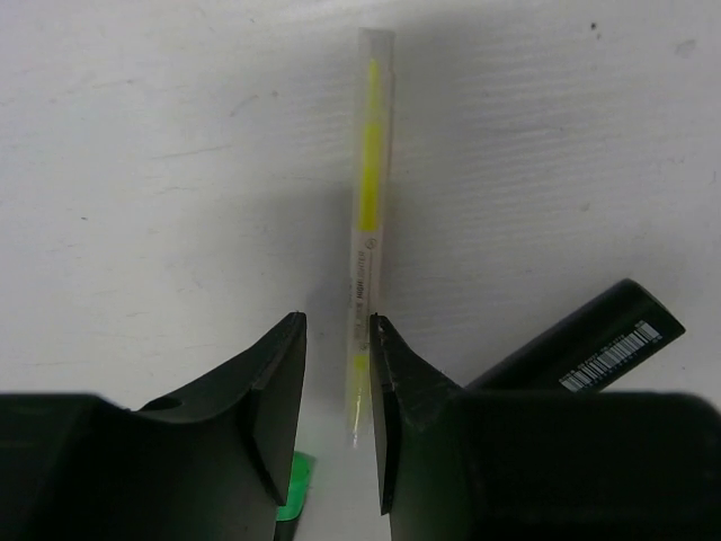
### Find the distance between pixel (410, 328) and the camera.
approx. 161 millimetres

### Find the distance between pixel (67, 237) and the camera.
approx. 160 millimetres

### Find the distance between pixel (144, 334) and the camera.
approx. 180 millimetres

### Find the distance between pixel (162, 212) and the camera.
approx. 149 millimetres

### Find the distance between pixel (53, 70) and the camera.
approx. 129 millimetres

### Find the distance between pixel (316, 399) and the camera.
approx. 186 millimetres

